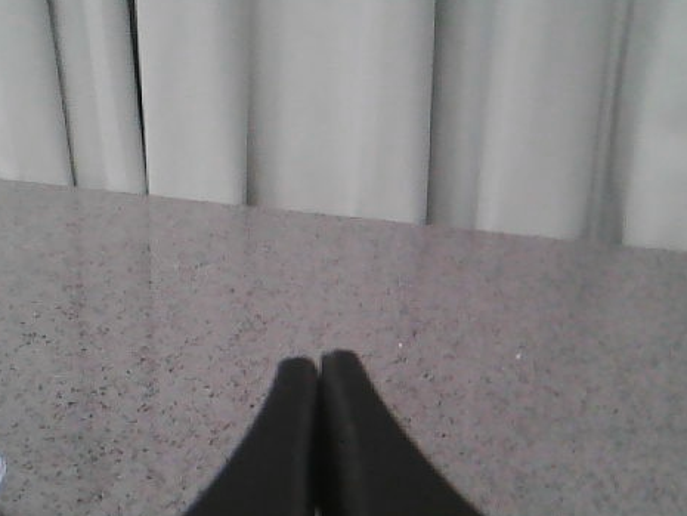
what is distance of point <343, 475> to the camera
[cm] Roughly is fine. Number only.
8
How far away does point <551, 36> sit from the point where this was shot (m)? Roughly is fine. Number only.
0.57
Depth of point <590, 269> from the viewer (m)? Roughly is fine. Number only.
0.58
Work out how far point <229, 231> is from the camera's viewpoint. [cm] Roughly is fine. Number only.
61
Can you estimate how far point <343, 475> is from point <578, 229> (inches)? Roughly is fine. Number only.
23
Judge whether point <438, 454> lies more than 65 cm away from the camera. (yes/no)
no
